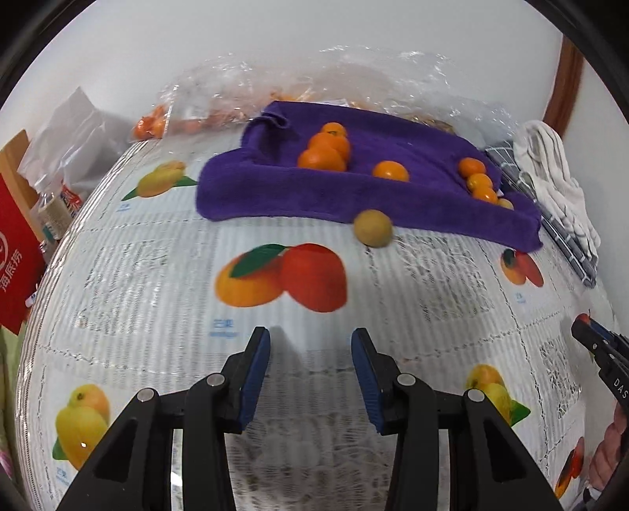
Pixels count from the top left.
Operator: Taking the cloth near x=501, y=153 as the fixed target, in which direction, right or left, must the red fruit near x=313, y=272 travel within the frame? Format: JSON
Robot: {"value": "right"}
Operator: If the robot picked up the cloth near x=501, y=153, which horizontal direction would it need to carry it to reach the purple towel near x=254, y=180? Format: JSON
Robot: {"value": "left"}
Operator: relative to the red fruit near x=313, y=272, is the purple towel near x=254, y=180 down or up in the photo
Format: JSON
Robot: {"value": "up"}
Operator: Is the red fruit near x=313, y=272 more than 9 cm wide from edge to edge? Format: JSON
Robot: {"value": false}
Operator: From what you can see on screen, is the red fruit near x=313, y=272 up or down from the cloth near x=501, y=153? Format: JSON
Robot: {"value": "down"}
